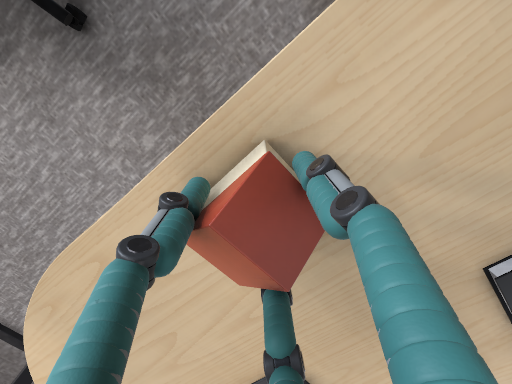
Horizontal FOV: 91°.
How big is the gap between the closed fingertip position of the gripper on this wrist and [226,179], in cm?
3.3

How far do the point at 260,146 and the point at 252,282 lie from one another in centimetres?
8.9

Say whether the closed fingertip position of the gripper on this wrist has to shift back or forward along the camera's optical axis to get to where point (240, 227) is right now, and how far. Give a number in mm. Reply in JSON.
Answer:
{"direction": "back", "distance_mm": 42}

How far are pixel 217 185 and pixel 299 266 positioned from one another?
0.281ft

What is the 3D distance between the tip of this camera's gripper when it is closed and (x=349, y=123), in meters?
0.09

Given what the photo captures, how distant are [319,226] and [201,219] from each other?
6.7 cm

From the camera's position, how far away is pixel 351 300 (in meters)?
0.25

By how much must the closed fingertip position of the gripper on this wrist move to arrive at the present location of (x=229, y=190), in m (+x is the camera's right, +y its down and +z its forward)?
(-0.016, -0.013, -0.032)

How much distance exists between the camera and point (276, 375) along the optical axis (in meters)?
0.11

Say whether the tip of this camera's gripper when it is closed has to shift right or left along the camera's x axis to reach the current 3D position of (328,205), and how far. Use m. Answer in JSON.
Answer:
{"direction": "right", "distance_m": 0.026}

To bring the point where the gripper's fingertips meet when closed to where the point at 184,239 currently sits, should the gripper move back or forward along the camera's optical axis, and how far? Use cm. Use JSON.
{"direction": "back", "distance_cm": 5.3}

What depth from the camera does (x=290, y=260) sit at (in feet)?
0.45

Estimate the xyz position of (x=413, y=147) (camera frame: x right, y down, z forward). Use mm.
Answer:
(116, -33, 187)

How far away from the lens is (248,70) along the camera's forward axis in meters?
0.84

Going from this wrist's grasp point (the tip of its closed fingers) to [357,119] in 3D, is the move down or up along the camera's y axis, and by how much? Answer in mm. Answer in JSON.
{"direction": "up", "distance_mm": 63}

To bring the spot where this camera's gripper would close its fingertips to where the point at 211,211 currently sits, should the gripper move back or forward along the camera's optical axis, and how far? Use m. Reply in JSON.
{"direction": "back", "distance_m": 0.036}

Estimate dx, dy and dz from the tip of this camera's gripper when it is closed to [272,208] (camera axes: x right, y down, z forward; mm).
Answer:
(7, -3, -33)

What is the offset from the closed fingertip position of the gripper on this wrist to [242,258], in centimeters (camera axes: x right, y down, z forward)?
(-0.8, 2.2, -3.7)

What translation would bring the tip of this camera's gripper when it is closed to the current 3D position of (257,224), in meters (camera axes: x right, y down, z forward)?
(-0.001, 0.005, -0.038)

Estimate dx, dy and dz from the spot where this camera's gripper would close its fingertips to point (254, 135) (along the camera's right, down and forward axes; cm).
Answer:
(-0.3, -5.3, 1.6)
